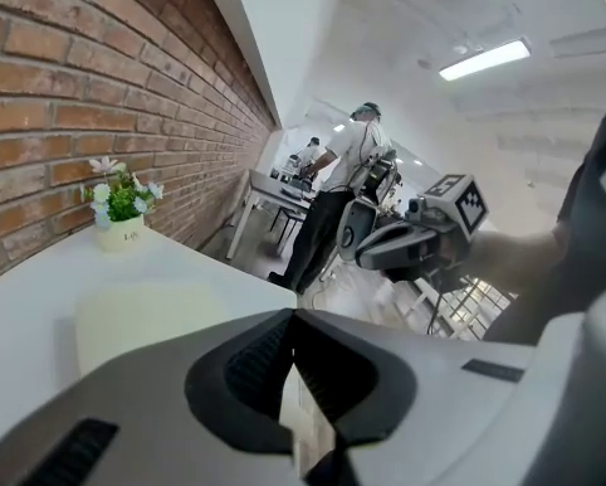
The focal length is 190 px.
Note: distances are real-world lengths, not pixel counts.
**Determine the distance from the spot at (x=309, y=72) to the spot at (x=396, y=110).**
1.53m

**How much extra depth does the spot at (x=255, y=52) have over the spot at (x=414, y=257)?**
0.29m

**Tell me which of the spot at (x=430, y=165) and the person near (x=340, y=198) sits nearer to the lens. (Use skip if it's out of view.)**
the person near (x=340, y=198)

